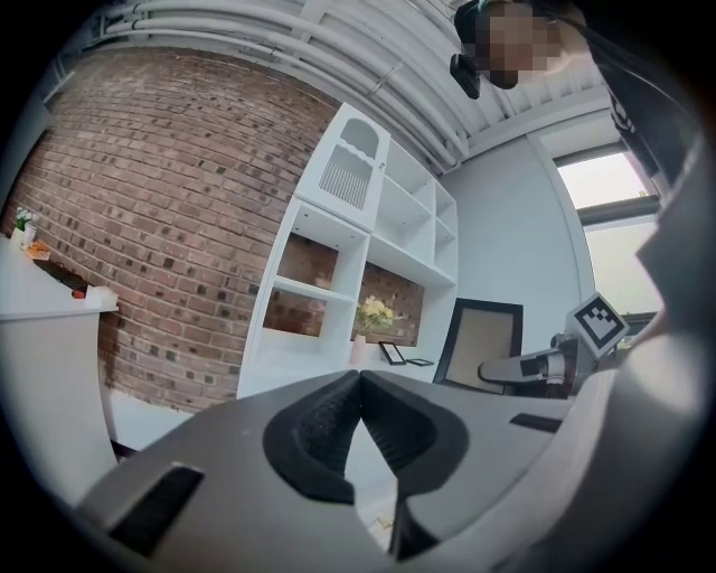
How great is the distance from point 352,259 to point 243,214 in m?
0.517

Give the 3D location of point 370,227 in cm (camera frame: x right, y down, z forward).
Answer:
(4.9, -20.1, 57.9)

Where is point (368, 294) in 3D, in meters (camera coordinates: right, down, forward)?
(0.066, 0.059, 0.955)

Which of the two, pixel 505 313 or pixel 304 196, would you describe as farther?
pixel 304 196

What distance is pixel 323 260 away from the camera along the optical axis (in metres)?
0.807

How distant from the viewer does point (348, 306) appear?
0.552 m

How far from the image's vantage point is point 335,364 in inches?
20.61

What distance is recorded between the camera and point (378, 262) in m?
0.862

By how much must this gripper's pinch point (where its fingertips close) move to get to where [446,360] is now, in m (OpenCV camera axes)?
(0.121, 0.057, 0.104)

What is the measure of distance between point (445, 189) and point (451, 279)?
48.59 inches

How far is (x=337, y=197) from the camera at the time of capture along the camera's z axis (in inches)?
20.34

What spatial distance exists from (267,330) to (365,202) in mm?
602

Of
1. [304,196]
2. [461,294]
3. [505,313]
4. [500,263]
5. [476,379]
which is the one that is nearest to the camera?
[476,379]

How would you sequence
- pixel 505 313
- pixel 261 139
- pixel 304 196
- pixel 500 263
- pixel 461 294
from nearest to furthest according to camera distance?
pixel 505 313
pixel 304 196
pixel 261 139
pixel 500 263
pixel 461 294

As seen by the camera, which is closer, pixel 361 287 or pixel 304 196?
pixel 304 196

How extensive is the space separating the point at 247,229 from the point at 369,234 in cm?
51.4

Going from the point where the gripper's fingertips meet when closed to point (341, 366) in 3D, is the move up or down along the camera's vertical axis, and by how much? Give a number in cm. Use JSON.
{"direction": "down", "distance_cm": 20.1}

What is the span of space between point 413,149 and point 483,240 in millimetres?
1083

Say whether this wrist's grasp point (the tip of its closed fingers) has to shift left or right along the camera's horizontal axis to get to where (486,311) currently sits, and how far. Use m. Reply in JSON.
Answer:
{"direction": "right", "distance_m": 0.194}

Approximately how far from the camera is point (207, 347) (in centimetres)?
51.0

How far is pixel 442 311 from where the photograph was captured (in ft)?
3.180

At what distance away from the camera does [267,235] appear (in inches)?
26.64

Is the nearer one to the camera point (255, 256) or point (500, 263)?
point (255, 256)

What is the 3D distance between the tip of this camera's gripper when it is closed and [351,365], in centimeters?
60.2

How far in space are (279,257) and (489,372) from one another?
484 millimetres

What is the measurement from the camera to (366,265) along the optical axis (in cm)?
95.9

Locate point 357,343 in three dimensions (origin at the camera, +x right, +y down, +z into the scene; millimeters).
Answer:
(2, 246, 685)
